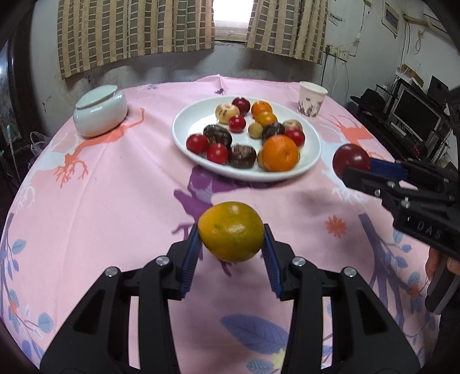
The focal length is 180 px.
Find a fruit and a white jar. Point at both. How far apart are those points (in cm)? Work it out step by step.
Fruit: at (230, 229), depth ≈ 9.4 cm
White jar: at (101, 109), depth ≈ 26.5 cm
Difference in the image plane ≈ 31.2 cm
Depth difference = 26.5 - 9.4 = 17.1 cm
Straight-line distance = √(difference in the image plane² + depth difference²) = √(31.2² + 17.1²) = 35.6 cm
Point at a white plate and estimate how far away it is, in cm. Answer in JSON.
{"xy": [190, 121], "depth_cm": 30.7}
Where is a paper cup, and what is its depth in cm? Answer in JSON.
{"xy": [312, 95], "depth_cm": 33.7}
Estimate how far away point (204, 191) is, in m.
0.223
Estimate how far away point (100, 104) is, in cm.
26.1
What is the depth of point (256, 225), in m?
0.097
